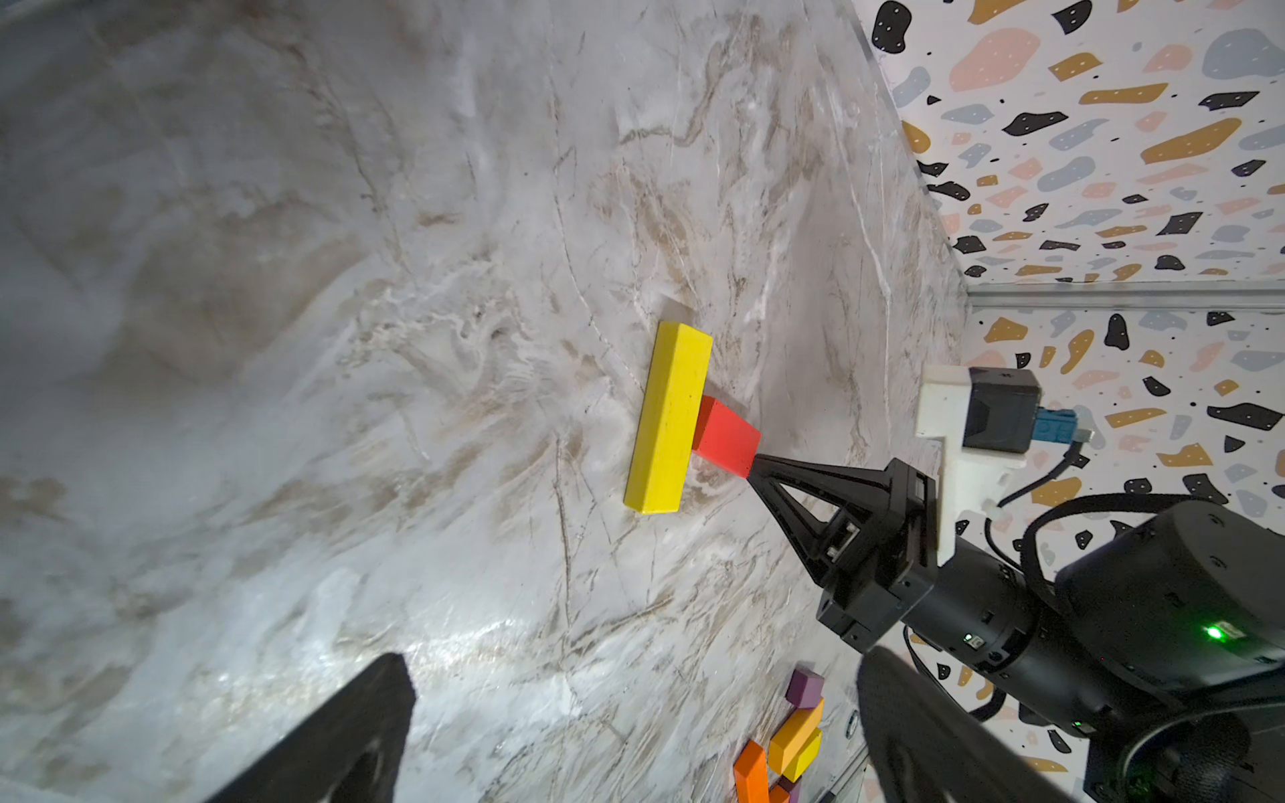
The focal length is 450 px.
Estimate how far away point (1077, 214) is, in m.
0.52
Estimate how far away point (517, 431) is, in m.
0.18
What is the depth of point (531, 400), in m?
0.18
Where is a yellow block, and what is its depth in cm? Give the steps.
Pixel: (684, 346)
Endpoints: (650, 513), (687, 327)
Size in the image = √((687 - 650)² + (513 - 327)²) = 190 px
Actual size ≈ 8.8 cm
Distance from the camera = focal length × actual size / size in the image = 450 × 8.8 / 190 = 20.8 cm
